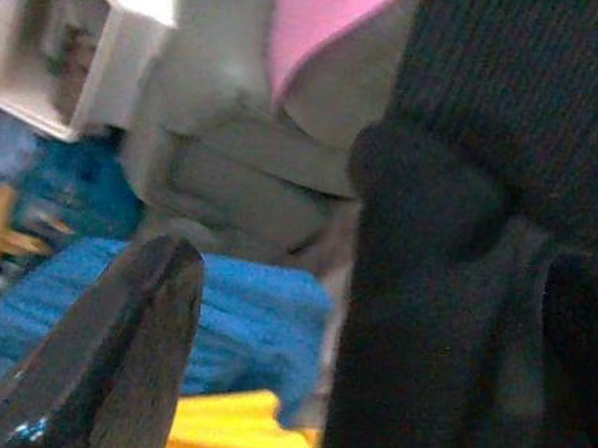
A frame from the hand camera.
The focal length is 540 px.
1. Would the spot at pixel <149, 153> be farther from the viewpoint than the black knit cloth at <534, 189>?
Yes
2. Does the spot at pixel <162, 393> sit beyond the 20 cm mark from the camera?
No
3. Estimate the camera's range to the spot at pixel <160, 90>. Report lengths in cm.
I'd estimate 101.9 cm.
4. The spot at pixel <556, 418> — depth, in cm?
I'd say 8.4 cm.
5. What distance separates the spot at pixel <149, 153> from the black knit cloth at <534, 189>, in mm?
About 999 mm.
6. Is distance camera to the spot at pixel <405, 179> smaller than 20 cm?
Yes
